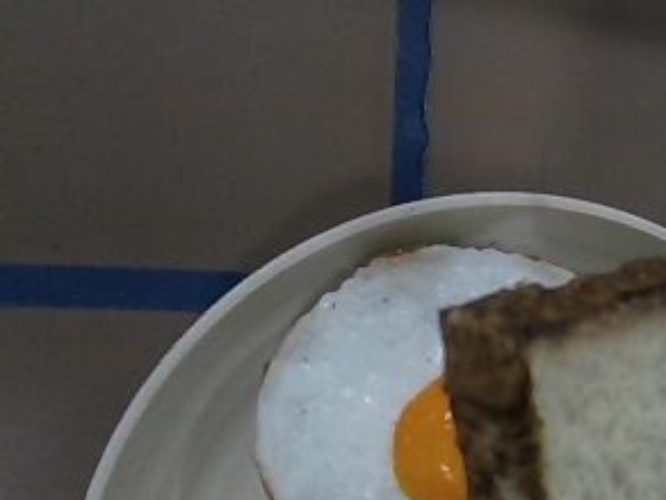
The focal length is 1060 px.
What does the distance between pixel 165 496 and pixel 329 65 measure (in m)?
0.110

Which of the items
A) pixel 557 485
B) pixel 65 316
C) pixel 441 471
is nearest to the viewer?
pixel 557 485

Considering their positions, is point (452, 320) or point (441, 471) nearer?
point (452, 320)

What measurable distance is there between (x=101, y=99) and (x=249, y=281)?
0.062 meters

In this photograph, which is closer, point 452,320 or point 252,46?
point 452,320

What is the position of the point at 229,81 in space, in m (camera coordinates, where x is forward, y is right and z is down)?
(0.264, -0.024, -0.040)

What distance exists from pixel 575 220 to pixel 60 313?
122 mm

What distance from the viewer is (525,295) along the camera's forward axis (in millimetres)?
149

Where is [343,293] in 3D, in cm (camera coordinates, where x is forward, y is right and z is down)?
(23.8, 0.2, 1.0)

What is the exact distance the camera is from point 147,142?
10.28 inches

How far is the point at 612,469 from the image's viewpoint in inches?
5.65

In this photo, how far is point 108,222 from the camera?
0.849 feet

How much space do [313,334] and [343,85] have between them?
0.220 feet

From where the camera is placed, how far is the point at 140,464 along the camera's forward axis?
233mm

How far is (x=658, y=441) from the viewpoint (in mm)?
149

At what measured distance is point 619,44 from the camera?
0.277 metres

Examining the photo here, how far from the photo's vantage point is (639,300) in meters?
0.147

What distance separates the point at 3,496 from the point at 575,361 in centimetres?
16.2

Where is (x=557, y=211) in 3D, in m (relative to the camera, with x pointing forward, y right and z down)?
(0.247, 0.053, -0.009)

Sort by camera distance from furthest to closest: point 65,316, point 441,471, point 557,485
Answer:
point 65,316, point 441,471, point 557,485

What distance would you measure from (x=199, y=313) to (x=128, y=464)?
0.044 metres

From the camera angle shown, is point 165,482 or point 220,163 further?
point 220,163

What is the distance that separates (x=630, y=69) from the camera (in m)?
0.277
